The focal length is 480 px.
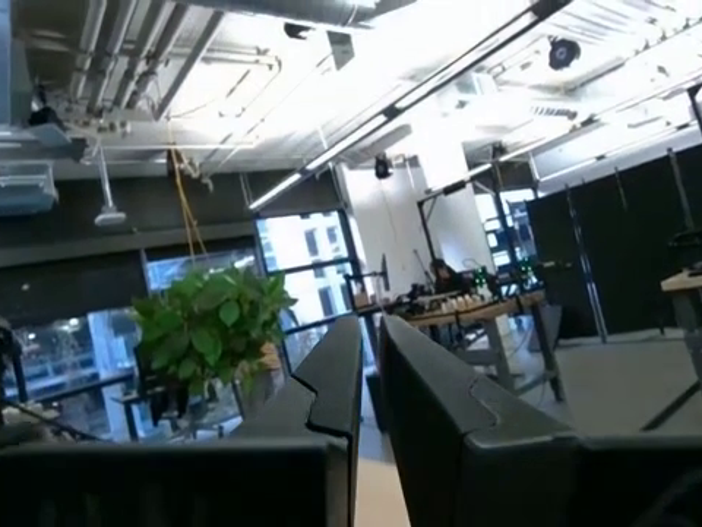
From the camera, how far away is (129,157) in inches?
173.83

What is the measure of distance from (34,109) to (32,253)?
171.6 centimetres

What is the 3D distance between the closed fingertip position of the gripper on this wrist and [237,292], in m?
0.548

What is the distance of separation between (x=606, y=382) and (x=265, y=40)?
369.6 centimetres

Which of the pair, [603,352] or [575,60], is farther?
[603,352]

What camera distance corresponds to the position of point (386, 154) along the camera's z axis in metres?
5.460

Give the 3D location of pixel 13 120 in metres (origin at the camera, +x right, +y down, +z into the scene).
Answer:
(-2.127, -0.899, 2.881)

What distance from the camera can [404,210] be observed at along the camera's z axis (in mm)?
5417

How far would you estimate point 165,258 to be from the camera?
4707 millimetres

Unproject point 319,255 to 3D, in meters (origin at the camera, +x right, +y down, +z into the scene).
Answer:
(-0.357, -0.090, 5.321)

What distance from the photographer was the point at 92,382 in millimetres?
4235

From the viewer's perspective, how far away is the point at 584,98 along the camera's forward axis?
5138 mm

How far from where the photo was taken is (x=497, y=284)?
153.29 inches

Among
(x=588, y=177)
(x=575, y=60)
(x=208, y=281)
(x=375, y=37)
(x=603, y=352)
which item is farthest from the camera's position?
(x=588, y=177)

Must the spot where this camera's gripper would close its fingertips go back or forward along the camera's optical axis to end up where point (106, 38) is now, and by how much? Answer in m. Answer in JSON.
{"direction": "forward", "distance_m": 2.745}

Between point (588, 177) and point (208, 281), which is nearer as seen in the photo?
point (208, 281)

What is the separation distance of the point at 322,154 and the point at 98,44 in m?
2.414

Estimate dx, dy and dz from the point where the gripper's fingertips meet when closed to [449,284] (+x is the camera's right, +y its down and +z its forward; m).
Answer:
(0.865, 0.170, 4.157)

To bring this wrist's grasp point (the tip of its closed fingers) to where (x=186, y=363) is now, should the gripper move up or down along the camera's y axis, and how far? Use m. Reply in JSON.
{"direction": "down", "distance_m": 0.113}

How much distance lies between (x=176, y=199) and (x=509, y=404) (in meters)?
5.201

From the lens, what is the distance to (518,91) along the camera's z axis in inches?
191.24

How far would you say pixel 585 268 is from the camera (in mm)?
5009

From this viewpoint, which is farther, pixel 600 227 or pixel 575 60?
pixel 600 227

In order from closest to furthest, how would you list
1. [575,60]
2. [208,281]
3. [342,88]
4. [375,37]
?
1. [208,281]
2. [375,37]
3. [342,88]
4. [575,60]

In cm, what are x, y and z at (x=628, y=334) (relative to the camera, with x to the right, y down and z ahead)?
(273.4, 70.1, 478.3)

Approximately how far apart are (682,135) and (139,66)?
4861 mm

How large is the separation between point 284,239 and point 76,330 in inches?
87.55
